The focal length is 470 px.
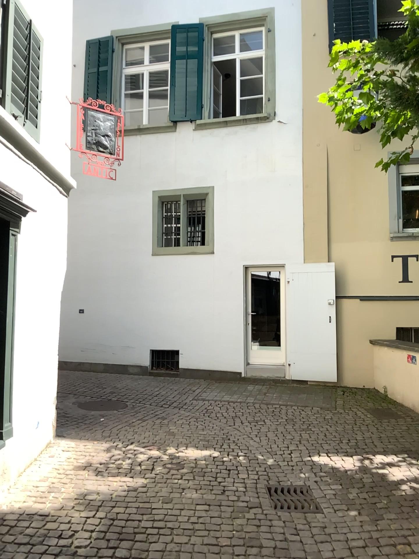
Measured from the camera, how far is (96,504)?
349 centimetres

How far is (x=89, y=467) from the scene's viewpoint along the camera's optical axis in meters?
4.23

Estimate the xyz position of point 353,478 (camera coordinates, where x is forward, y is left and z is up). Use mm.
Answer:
(4184, -1287, -1801)

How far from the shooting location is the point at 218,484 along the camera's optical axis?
399cm

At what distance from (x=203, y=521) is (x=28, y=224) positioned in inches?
114

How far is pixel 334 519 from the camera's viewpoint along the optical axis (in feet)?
11.2

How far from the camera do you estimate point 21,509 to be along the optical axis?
3.35 metres

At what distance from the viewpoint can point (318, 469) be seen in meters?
4.40

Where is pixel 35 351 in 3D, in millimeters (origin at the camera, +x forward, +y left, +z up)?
(4375, 1650, -693)

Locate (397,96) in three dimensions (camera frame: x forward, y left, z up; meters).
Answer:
(3.97, -1.59, 1.55)

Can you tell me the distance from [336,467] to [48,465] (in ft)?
8.81

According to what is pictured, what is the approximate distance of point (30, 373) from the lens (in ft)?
14.2

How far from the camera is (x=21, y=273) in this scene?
13.8ft

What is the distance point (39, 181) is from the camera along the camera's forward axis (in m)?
4.44
